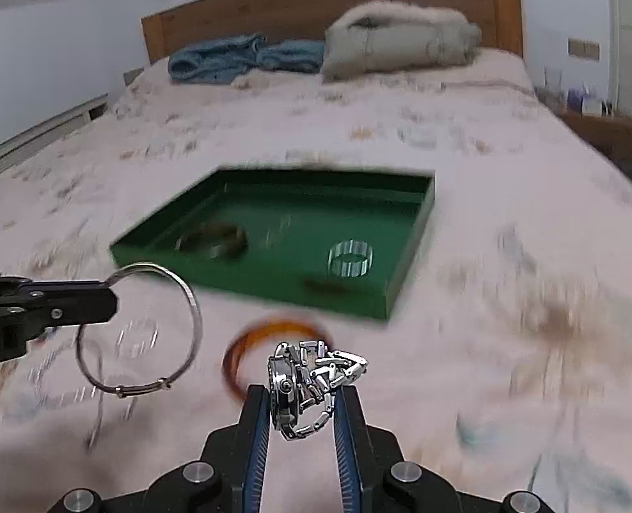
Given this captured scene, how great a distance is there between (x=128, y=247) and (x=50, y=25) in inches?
85.75

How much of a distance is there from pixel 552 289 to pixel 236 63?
151.3 cm

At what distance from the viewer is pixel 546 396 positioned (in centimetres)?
20.0

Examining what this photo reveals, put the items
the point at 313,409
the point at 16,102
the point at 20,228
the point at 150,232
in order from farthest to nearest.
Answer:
the point at 16,102 > the point at 20,228 > the point at 150,232 > the point at 313,409

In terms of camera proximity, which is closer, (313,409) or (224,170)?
(313,409)

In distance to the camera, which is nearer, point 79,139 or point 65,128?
point 79,139

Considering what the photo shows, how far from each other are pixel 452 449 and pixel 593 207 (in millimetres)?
370

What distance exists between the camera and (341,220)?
424 mm

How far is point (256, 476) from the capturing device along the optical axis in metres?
0.08

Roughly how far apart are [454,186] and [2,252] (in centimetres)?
69.5

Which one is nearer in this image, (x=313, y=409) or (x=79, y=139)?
(x=313, y=409)

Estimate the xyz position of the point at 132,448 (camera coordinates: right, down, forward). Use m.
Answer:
(-0.117, 0.121, 0.211)

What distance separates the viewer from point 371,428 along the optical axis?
94mm

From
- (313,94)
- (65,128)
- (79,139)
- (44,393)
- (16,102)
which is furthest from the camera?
(65,128)

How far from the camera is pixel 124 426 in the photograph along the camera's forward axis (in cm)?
22.6

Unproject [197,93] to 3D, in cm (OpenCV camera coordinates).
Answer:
(-46.0, -65.7, 143.1)

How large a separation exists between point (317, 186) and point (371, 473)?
1.439ft

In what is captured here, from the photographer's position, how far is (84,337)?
0.31 metres

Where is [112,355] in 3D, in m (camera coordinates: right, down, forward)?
(-0.165, 0.078, 0.284)

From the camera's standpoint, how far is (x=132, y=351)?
285 millimetres

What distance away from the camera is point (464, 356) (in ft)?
0.79

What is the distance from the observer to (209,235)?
0.42 m

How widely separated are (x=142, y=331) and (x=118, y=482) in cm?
13.8
